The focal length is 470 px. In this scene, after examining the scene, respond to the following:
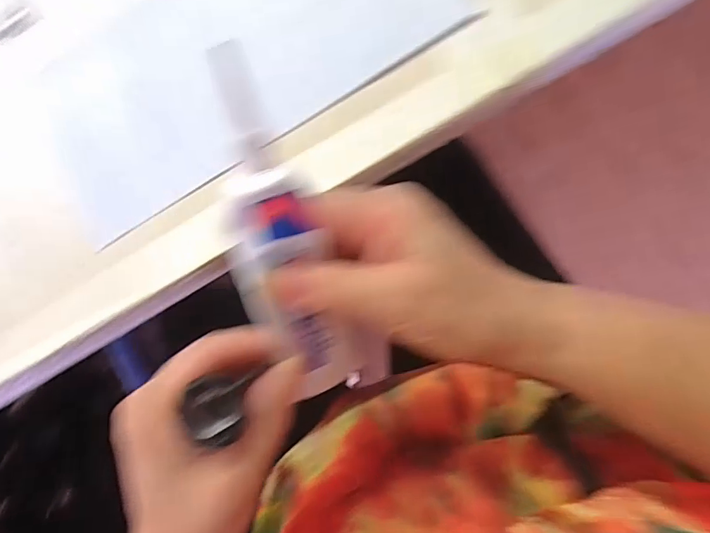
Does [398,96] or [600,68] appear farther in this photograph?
[600,68]

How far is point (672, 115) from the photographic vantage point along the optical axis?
0.95 m

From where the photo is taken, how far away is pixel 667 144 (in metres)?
0.96

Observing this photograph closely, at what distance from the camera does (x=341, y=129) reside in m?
0.25

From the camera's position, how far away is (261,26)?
0.25m

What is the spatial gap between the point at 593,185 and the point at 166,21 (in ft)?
3.20

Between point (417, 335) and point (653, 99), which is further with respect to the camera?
point (653, 99)

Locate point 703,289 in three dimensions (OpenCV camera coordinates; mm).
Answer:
(643, 44, 965)

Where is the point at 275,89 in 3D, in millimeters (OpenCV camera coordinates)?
(-42, -94, 247)

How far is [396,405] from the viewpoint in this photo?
1.111 feet

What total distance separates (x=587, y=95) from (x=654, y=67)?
10.8 centimetres

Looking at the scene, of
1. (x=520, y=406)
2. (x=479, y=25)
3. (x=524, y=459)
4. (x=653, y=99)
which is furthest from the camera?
(x=653, y=99)

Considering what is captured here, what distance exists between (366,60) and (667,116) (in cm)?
91.3

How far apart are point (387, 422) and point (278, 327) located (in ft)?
0.53

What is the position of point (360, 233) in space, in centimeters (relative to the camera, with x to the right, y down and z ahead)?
(0.1, -1.3, 19.3)

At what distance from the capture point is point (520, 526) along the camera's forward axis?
8.03 inches

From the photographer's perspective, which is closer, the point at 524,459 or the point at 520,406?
the point at 524,459

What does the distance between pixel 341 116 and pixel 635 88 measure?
0.91 meters

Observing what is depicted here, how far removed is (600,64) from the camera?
96.1cm

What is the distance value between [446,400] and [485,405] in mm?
25

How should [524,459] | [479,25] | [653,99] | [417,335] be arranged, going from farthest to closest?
[653,99] > [524,459] > [479,25] > [417,335]

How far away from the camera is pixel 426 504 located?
0.26m

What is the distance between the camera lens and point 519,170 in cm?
105.9
